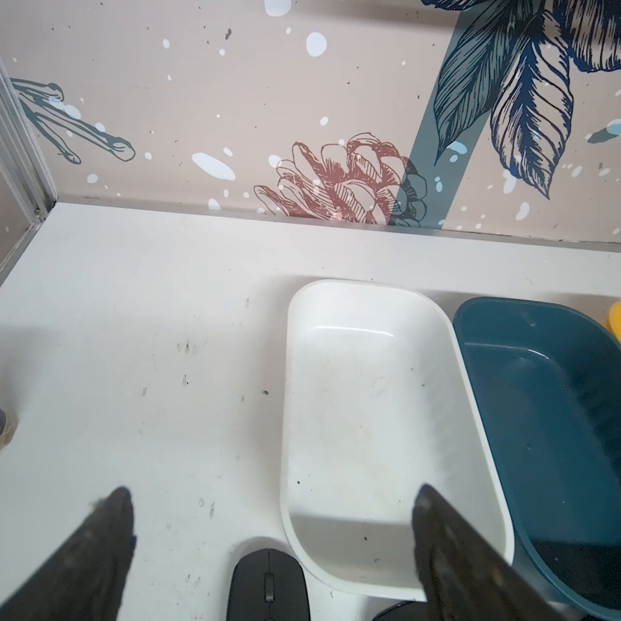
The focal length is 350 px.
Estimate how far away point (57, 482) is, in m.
0.296
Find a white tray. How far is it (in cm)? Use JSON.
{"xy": [382, 419], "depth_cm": 34.4}
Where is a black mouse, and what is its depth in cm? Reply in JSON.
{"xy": [268, 591], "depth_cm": 24.2}
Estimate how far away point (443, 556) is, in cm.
7.9
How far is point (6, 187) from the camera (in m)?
0.500
